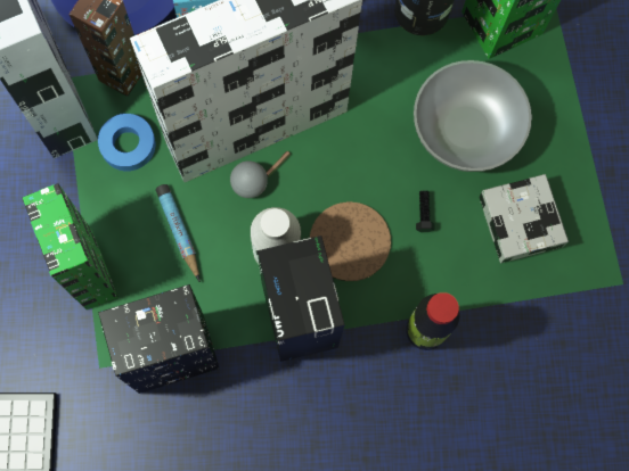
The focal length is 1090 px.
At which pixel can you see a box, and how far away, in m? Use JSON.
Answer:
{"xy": [158, 339], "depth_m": 1.055}

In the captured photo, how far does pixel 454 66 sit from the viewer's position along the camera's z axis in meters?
1.266

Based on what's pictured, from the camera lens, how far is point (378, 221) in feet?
4.134

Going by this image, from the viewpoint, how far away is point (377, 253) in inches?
49.25

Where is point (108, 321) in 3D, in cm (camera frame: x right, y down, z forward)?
(-20.0, 8.4, 105.8)

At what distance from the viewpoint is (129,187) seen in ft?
4.160

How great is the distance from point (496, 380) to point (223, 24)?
1.664 feet

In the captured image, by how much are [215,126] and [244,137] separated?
75 mm

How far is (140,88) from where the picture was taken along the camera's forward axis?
1298 millimetres

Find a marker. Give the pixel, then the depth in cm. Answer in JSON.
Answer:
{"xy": [178, 228], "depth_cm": 124.1}

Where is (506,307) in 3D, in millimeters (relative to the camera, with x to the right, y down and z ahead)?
(216, 82, 1243)

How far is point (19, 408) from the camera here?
1187 millimetres

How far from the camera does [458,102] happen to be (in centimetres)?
129.6

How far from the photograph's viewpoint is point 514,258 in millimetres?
1250
